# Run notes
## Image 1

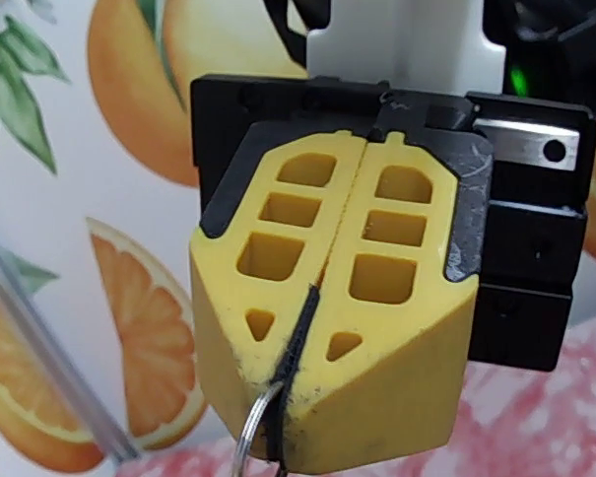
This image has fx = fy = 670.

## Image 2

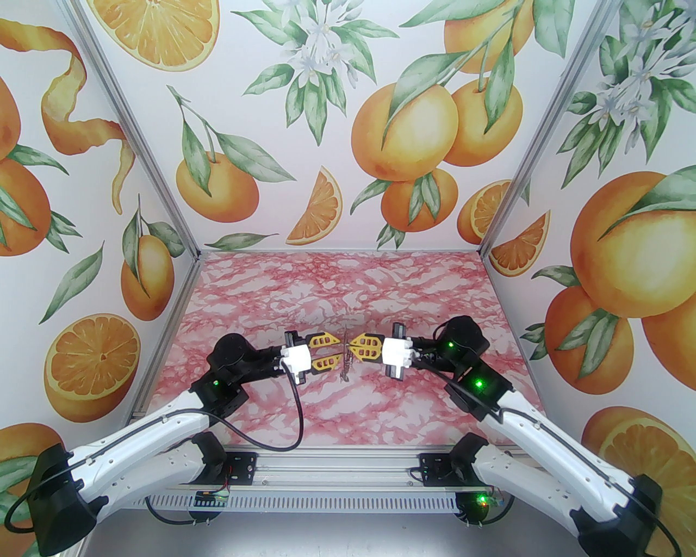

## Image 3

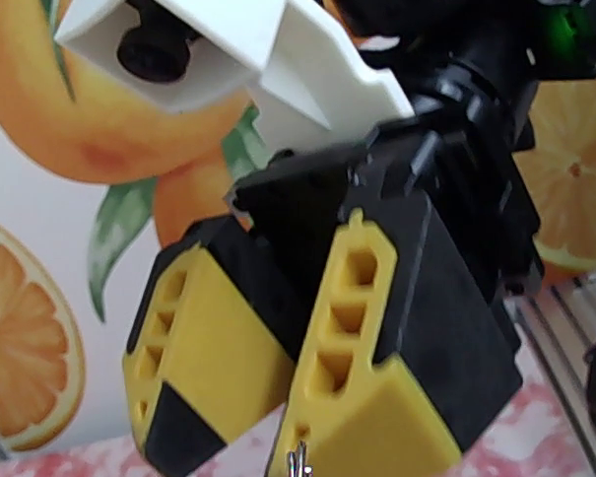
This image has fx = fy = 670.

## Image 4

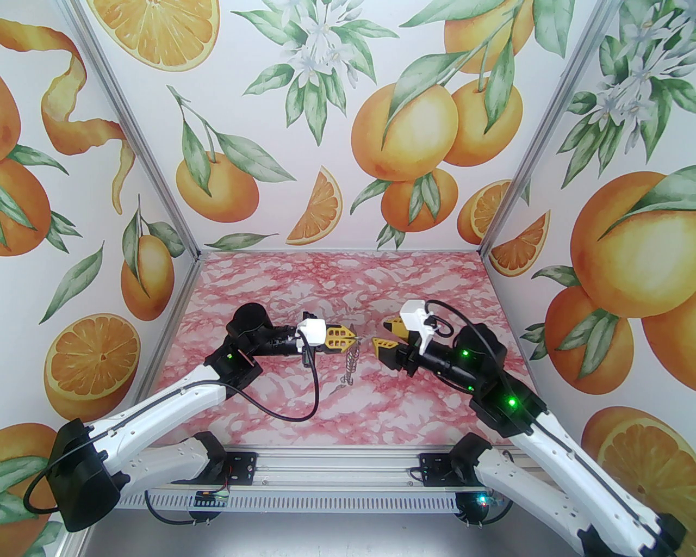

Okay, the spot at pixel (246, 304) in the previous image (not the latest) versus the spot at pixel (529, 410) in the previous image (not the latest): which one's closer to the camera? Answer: The spot at pixel (246, 304) in the previous image (not the latest)
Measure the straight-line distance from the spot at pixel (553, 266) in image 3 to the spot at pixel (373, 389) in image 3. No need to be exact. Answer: 65 centimeters
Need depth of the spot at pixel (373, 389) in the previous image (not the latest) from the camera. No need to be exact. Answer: 13 centimeters
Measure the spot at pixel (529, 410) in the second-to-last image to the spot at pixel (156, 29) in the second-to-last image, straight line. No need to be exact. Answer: 53 centimeters
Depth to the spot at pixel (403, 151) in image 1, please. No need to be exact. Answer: 13 centimeters
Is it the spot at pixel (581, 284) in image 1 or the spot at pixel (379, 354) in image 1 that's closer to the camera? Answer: The spot at pixel (379, 354) in image 1
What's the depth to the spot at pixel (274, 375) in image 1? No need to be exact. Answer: 10 centimeters
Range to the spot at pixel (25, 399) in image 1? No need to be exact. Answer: 82 centimeters
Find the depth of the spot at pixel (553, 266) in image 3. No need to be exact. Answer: 72 centimeters
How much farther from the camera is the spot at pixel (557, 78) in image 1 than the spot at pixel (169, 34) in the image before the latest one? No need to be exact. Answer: 9 centimeters
